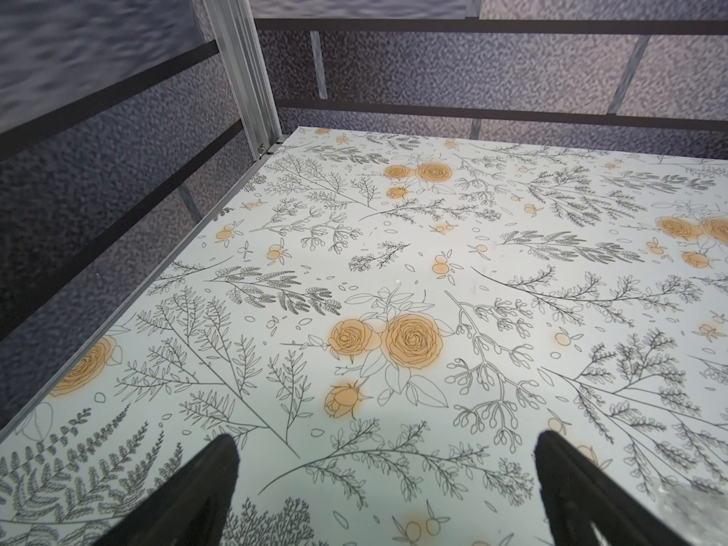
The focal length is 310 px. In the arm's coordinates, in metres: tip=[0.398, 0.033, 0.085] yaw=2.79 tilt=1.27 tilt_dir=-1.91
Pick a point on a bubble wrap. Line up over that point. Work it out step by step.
Bubble wrap: pixel (720, 515)
Spot straight below the gripper: (387, 501)
Offset right in the picture ≈ 0.149 m
Offset up in the picture ≈ -0.006 m
Picture right, in the arm's axes = (cos(yaw), sin(yaw)) = (cos(2.79), sin(2.79)) = (-0.939, 0.344)
Picture up, in the arm's axes = (-sin(yaw), cos(yaw)) = (-0.344, -0.939)
Move = offset right * picture right + offset up * picture up = 0.149 * (-0.939, 0.344) + (-0.006) * (-0.344, -0.939) = (-0.138, 0.057) m
Goal = tip + move = (0.398, 0.033) + (-0.138, 0.057) = (0.260, 0.090) m
Length of the move = sqrt((-0.138)^2 + 0.057^2) = 0.149 m
Already lined up (within 0.02 m)? 0.149 >= 0.02, so no
